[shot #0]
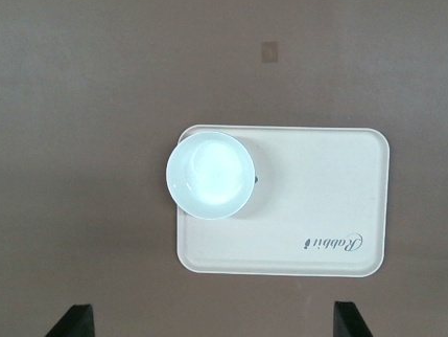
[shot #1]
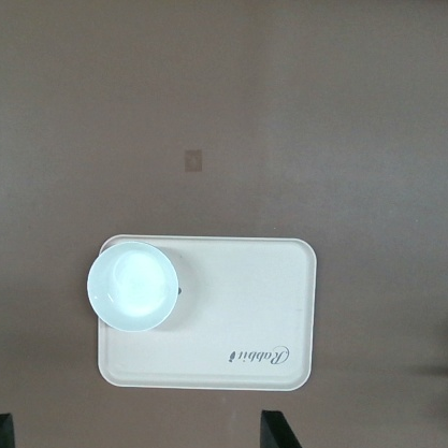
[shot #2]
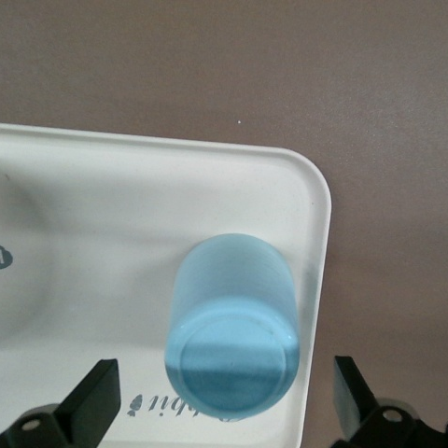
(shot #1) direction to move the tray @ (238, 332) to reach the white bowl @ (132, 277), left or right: left
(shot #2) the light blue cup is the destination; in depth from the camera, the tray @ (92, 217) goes closer
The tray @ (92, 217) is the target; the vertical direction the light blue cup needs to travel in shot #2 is up.
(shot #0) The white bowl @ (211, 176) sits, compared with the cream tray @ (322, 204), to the left in the photo.
